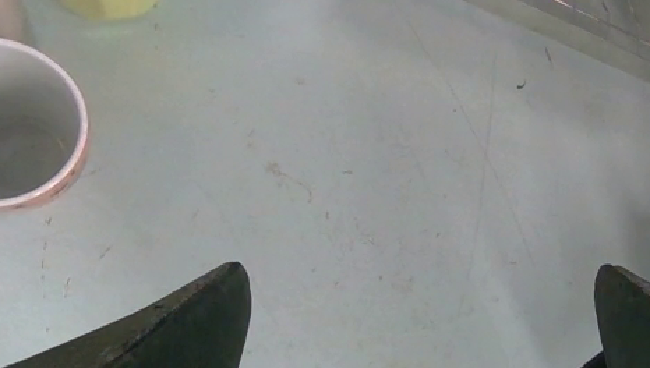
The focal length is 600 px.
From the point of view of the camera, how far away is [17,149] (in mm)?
402

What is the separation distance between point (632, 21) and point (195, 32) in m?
0.430

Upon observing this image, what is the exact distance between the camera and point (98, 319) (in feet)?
1.325

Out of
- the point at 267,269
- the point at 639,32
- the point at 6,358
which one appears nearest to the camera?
the point at 6,358

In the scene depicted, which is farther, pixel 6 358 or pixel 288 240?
pixel 288 240

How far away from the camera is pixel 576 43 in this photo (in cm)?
53.1

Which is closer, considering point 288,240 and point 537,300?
point 288,240

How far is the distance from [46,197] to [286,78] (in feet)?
0.646

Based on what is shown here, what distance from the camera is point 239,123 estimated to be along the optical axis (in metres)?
0.449

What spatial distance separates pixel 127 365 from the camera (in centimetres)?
9.5

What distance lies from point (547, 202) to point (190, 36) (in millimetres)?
324

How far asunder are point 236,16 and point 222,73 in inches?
1.81

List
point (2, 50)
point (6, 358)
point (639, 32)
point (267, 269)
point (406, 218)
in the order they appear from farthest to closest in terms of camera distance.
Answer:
point (639, 32) → point (406, 218) → point (267, 269) → point (6, 358) → point (2, 50)

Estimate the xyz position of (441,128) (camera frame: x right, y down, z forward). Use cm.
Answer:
(9.8, -4.6, 49.7)

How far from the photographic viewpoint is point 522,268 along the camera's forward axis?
0.500 meters

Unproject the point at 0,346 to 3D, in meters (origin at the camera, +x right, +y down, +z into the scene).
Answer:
(-0.190, 0.097, 0.388)

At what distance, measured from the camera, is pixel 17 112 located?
386mm

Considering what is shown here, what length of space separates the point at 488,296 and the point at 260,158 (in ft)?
0.713

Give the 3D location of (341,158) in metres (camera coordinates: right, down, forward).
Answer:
(0.014, -0.020, 0.467)

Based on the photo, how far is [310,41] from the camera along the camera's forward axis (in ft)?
1.558

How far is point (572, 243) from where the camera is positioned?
1.701 feet

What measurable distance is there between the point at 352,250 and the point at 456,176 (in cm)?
11.2
